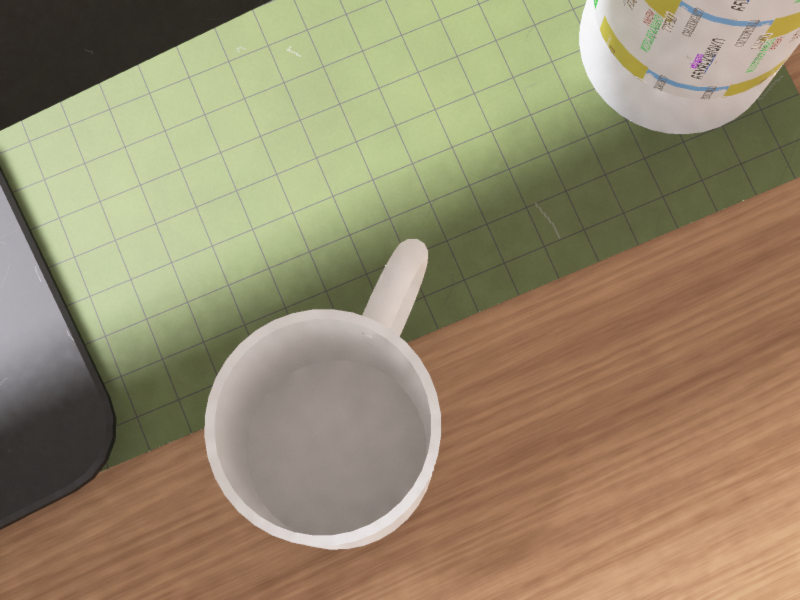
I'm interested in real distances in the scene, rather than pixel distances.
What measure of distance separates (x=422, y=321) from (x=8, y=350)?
0.497ft

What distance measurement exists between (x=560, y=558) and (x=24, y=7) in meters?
0.275

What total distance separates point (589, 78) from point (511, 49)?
3.2 cm

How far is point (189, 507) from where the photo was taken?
49.8 centimetres

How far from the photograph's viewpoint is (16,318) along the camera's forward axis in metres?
0.500

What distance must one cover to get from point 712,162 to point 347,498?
187 millimetres

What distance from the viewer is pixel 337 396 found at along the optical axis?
0.500 m

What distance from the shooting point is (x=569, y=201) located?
51.8 centimetres

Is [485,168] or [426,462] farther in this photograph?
[485,168]

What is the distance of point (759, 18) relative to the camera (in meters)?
0.412

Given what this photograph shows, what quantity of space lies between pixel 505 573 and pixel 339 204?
0.491 ft

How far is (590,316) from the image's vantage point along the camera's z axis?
51.1cm

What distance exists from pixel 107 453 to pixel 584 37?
0.235 meters

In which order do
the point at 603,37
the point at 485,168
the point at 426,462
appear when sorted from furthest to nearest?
the point at 485,168
the point at 603,37
the point at 426,462

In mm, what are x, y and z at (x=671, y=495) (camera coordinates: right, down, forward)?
(99, 71, 498)

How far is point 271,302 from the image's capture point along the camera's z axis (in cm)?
51.1

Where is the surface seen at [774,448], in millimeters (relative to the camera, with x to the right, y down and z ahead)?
(137, 54, 501)

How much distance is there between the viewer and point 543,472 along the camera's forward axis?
50.0 centimetres

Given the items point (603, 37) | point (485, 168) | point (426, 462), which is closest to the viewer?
point (426, 462)

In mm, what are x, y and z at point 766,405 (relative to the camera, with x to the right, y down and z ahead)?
(135, 39, 504)

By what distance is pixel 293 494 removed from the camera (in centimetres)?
49.3

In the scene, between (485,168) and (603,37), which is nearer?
(603,37)

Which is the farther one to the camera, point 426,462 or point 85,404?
point 85,404
